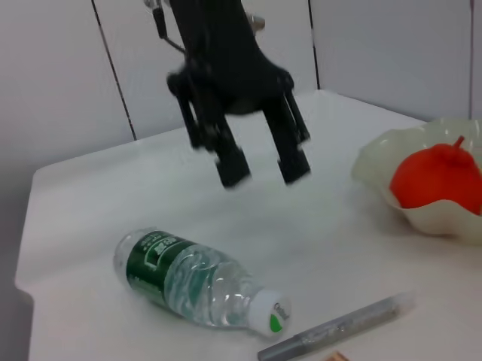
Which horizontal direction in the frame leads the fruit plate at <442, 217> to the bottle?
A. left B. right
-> A.
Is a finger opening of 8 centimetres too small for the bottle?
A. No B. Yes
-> A.
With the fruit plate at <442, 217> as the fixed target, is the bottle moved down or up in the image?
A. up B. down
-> A.
